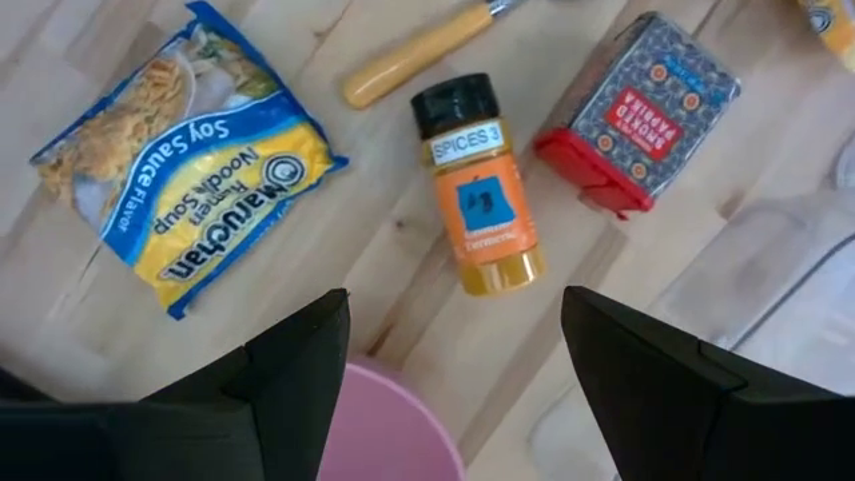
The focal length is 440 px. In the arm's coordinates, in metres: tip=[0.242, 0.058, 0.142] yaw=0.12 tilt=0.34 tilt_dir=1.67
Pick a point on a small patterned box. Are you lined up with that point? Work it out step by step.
Small patterned box: at (651, 94)
Spot straight below the gripper: (441, 262)
Gap right in the image: about 0.103 m
Gap up in the image: about 0.088 m
Image right, in the arm's axes = (cos(yaw), sin(yaw)) = (cos(0.12), sin(0.12)) = (0.993, 0.120)
Image up, in the arm's axes = (-sin(yaw), cos(yaw)) = (-0.120, 0.993)
Move = gap right * image right + gap up * image up = 0.103 * (0.993, 0.120) + 0.088 * (-0.120, 0.993) = (0.092, 0.100) m
Goal = tip + move = (0.242, 0.058) + (0.092, 0.100) = (0.334, 0.158) m
Length of the move = sqrt(0.092^2 + 0.100^2) = 0.136 m
Lined up (within 0.02 m)? 0.136 >= 0.02, so no
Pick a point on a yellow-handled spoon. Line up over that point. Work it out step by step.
Yellow-handled spoon: at (396, 67)
Spot straight below the gripper: (441, 262)
Gap right in the image: about -0.027 m
Gap up in the image: about 0.112 m
Image right, in the arm's axes = (cos(yaw), sin(yaw)) = (cos(0.12), sin(0.12)) = (0.993, 0.120)
Image up, in the arm's axes = (-sin(yaw), cos(yaw)) = (-0.120, 0.993)
Move = gap right * image right + gap up * image up = -0.027 * (0.993, 0.120) + 0.112 * (-0.120, 0.993) = (-0.040, 0.108) m
Goal = tip + move = (0.242, 0.058) + (-0.040, 0.108) = (0.202, 0.166) m
Length of the move = sqrt((-0.040)^2 + 0.108^2) = 0.115 m
Lined up to begin with (within 0.02 m)? 0.115 >= 0.02, so no
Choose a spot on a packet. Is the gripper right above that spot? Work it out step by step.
Packet: at (182, 166)
Spot straight below the gripper: (441, 262)
Gap right in the image: about -0.135 m
Gap up in the image: about 0.053 m
Image right, in the arm's axes = (cos(yaw), sin(yaw)) = (cos(0.12), sin(0.12)) = (0.993, 0.120)
Image up, in the arm's axes = (-sin(yaw), cos(yaw)) = (-0.120, 0.993)
Move = gap right * image right + gap up * image up = -0.135 * (0.993, 0.120) + 0.053 * (-0.120, 0.993) = (-0.140, 0.036) m
Goal = tip + move = (0.242, 0.058) + (-0.140, 0.036) = (0.102, 0.094) m
Length of the move = sqrt((-0.140)^2 + 0.036^2) = 0.145 m
Lined up (within 0.02 m)? 0.145 >= 0.02, so no
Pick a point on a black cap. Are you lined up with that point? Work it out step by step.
Black cap: at (458, 102)
Spot straight below the gripper: (441, 262)
Gap right in the image: about 0.006 m
Gap up in the image: about 0.083 m
Image right, in the arm's axes = (cos(yaw), sin(yaw)) = (cos(0.12), sin(0.12)) = (0.993, 0.120)
Image up, in the arm's axes = (-sin(yaw), cos(yaw)) = (-0.120, 0.993)
Move = gap right * image right + gap up * image up = 0.006 * (0.993, 0.120) + 0.083 * (-0.120, 0.993) = (-0.004, 0.083) m
Goal = tip + move = (0.242, 0.058) + (-0.004, 0.083) = (0.238, 0.141) m
Length of the move = sqrt((-0.004)^2 + 0.083^2) = 0.083 m
Lined up (within 0.02 m)? 0.083 >= 0.02, so no
